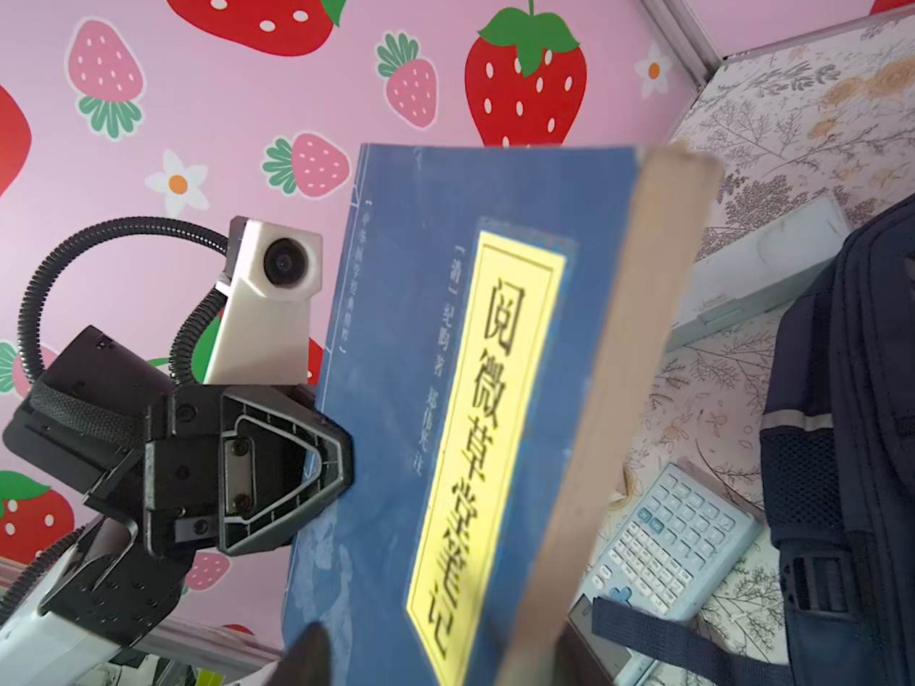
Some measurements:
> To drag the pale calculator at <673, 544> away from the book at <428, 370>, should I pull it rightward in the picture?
yes
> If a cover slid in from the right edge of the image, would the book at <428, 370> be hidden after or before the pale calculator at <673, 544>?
after
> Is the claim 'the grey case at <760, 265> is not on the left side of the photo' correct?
yes
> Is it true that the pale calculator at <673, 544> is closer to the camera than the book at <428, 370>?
no
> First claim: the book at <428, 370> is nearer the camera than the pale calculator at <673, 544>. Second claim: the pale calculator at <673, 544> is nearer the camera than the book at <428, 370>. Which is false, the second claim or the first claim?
the second claim
